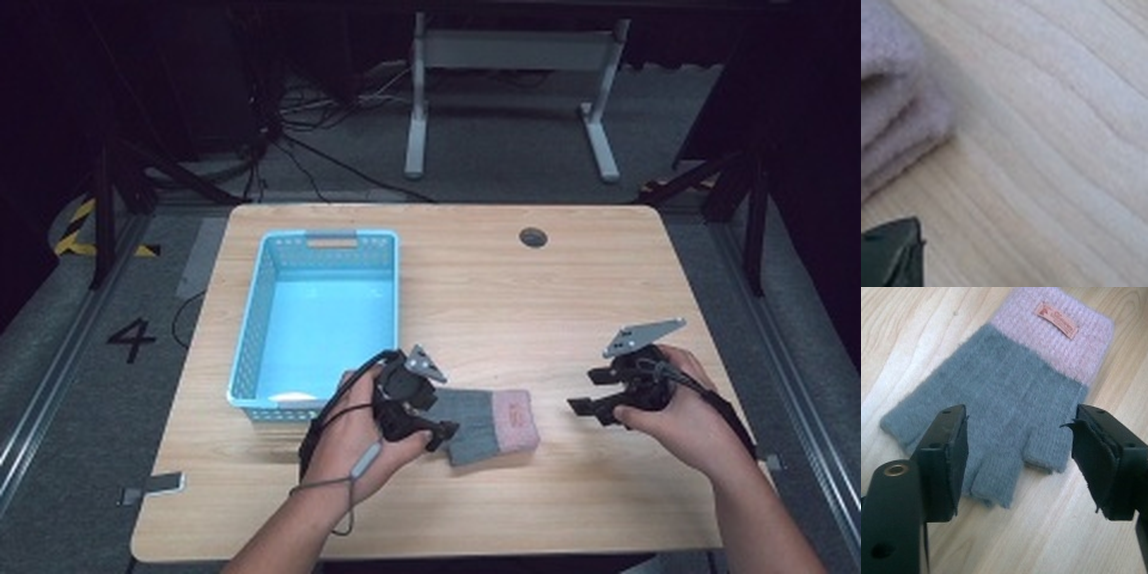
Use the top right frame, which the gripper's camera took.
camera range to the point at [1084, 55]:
18.6 cm
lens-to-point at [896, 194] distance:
17.2 cm
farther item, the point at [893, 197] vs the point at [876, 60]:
the point at [893, 197]
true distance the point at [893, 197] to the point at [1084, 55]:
6.9 cm
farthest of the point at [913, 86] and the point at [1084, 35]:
the point at [1084, 35]
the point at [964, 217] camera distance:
16.7 cm
